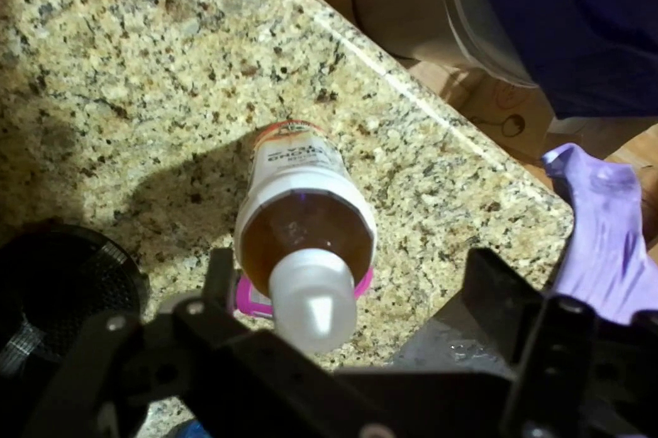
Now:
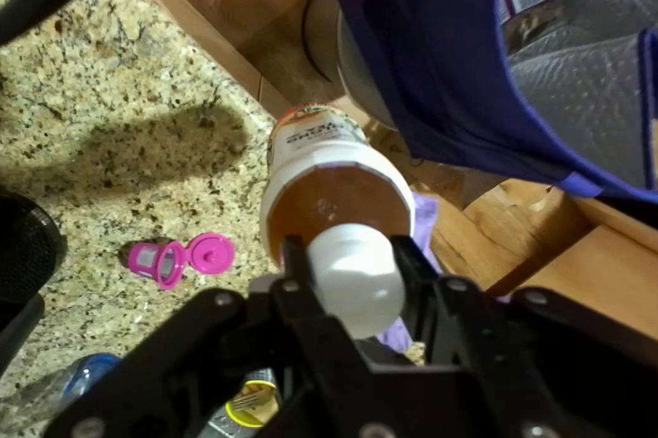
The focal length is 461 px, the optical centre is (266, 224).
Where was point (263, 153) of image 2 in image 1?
[407, 127]
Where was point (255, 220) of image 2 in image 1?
[400, 222]
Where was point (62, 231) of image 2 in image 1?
[141, 268]
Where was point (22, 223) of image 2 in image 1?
[92, 265]
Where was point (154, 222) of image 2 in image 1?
hidden
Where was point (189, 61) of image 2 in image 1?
[298, 9]
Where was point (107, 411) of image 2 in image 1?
on the gripper
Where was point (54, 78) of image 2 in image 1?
[112, 62]
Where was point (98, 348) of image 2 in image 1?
hidden
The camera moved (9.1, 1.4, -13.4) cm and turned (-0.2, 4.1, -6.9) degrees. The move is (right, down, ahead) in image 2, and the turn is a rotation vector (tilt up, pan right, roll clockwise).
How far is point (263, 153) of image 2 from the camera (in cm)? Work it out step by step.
In image 1: (407, 127)
Lens distortion: small
Without the rotation = (407, 127) rotated by (0.2, -4.1, 6.9) degrees = (382, 143)
Parallax in x = 382 − 263 = 119 px
Pixels from centre = 382 − 266 = 116 px
Depth = (focal length × move right − pixels from centre × move ahead) ÷ parallax = (461 × 9.1 − 116 × (-13.4)) ÷ 119 = (4195.1 − (-1554.4)) ÷ 119 = 5749.5 ÷ 119 = 48.3 cm
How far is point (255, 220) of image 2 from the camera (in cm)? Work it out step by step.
In image 1: (400, 222)
Lens distortion: small
Without the rotation = (400, 222) rotated by (0.2, -4.1, 6.9) degrees = (364, 234)
Parallax in x = 364 − 255 = 109 px
Pixels from centre = 364 − 266 = 98 px
Depth = (focal length × move right − pixels from centre × move ahead) ÷ parallax = (461 × 9.1 − 98 × (-13.4)) ÷ 109 = (4195.1 − (-1313.2)) ÷ 109 = 5508.3 ÷ 109 = 50.5 cm
